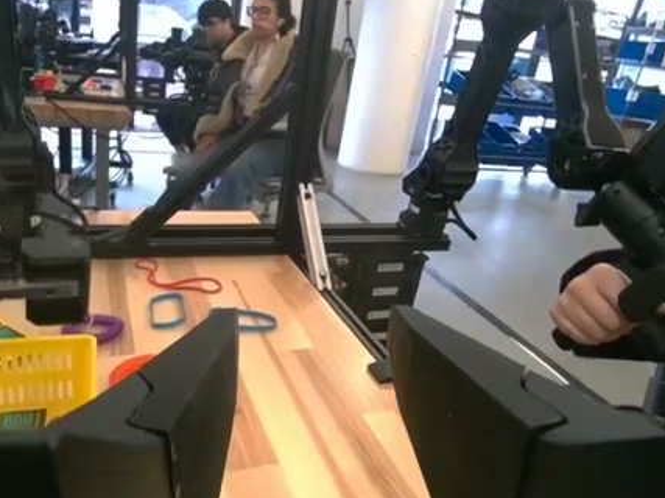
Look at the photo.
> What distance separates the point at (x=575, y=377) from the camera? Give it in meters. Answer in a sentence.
It's about 2.2 meters away.
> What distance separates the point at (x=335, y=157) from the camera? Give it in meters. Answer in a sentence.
It's about 4.6 meters away.
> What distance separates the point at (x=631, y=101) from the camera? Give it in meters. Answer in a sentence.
It's about 5.2 meters away.
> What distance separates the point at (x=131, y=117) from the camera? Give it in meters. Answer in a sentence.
It's about 1.8 meters away.
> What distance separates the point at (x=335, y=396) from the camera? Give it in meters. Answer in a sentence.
It's about 0.5 meters away.
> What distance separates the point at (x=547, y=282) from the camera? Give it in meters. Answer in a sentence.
It's about 3.1 meters away.
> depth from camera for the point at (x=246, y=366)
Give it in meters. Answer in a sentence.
That's 0.5 meters.
